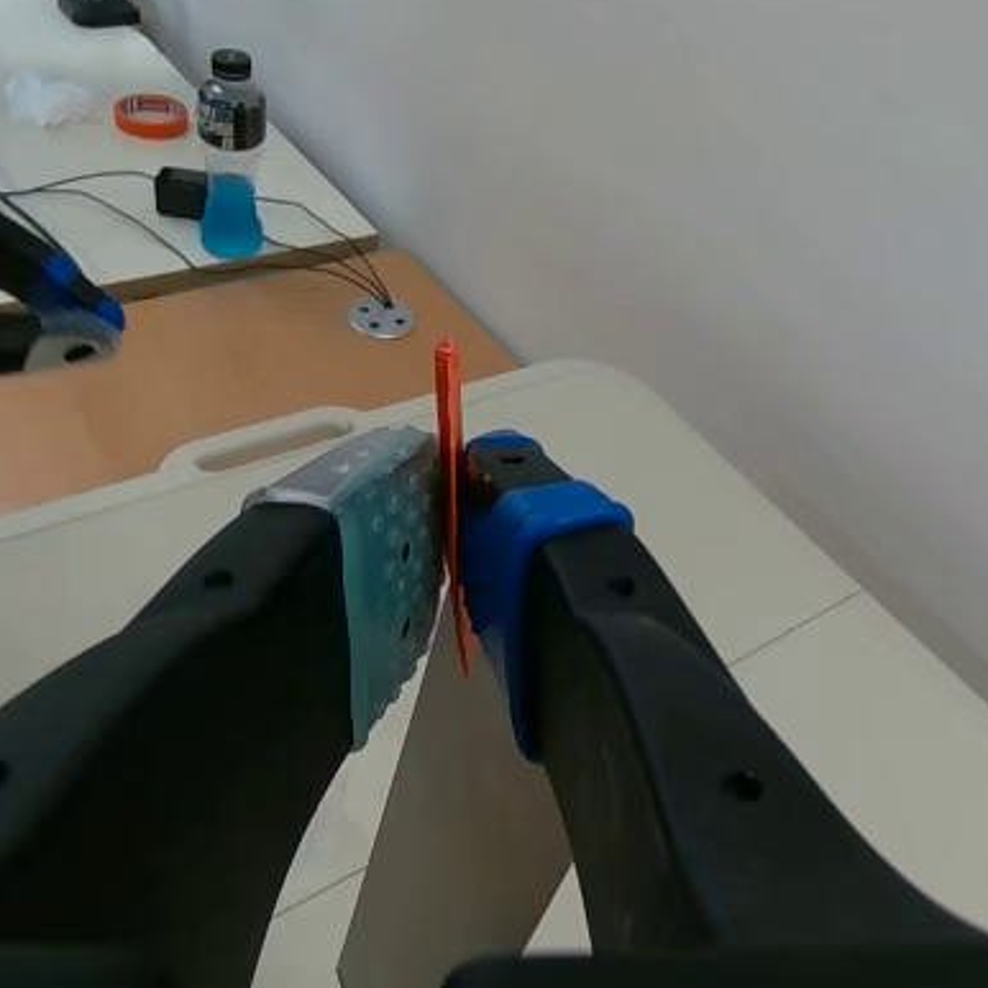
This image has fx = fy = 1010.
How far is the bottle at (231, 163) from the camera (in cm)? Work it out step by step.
True size: about 22.8 cm
Endpoints: (231, 49), (231, 259)
Size in pixels = 259 - 49 = 210 px
Distance from the camera = focal length * true size / size in pixels = 1010 * 22.8 / 210 = 109.7 cm
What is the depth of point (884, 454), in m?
0.757
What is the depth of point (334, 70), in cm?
123.9
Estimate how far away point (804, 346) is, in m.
0.786
